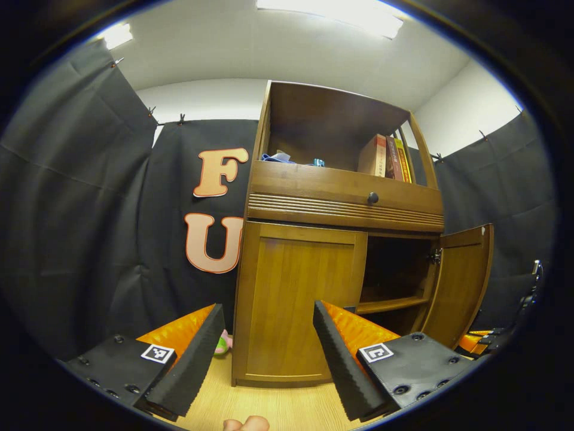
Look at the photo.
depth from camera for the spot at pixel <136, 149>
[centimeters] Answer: The camera is 73.6 cm from the spot at pixel <136, 149>.
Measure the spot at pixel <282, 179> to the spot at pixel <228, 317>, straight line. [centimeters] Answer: Somewhere around 83.8 cm.
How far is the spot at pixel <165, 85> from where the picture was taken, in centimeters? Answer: I'd say 132.5 cm.
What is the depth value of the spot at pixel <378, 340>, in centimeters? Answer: Somewhere near 7.6 cm.
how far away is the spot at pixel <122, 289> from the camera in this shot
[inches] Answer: Maybe 21.9 in.
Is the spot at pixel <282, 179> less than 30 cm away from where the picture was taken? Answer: Nope.
